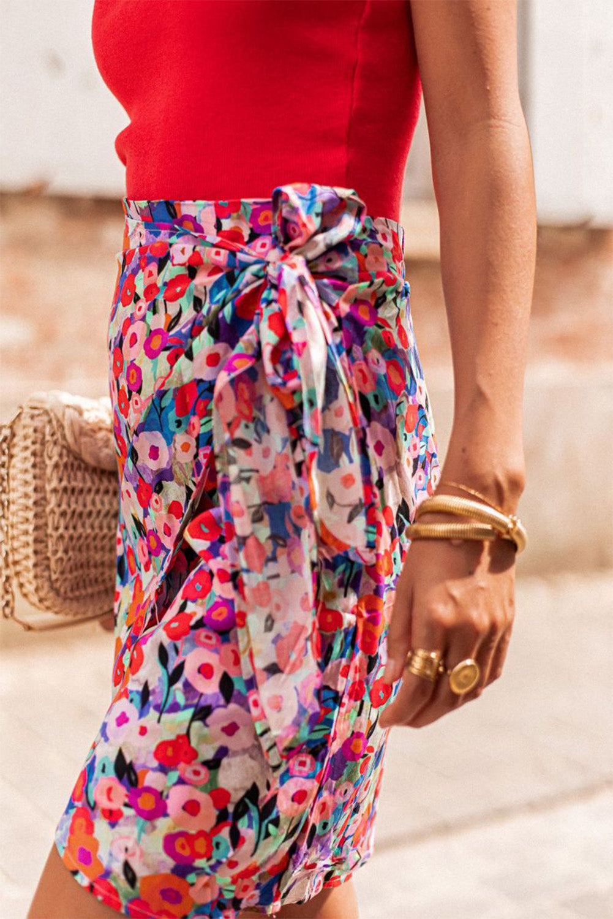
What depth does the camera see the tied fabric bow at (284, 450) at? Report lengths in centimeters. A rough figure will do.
112 centimeters from the camera.
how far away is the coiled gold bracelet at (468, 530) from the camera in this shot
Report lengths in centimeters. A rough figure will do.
About 105 centimeters from the camera.
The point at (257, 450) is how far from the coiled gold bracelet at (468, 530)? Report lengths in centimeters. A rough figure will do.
About 15 centimeters.
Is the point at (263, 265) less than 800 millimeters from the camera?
No.
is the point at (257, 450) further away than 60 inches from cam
No.
